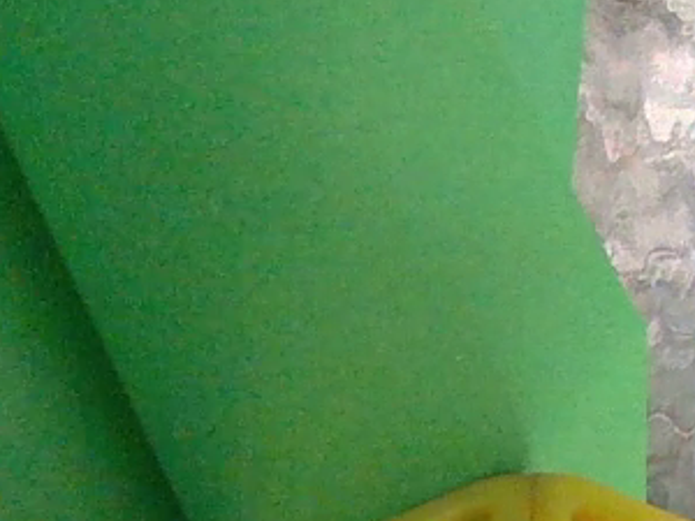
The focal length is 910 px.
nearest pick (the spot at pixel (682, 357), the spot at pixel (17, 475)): The spot at pixel (17, 475)
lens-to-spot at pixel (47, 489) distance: 0.068 m
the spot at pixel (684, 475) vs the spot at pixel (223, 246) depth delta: 0.091 m
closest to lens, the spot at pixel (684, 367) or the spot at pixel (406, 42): The spot at pixel (406, 42)
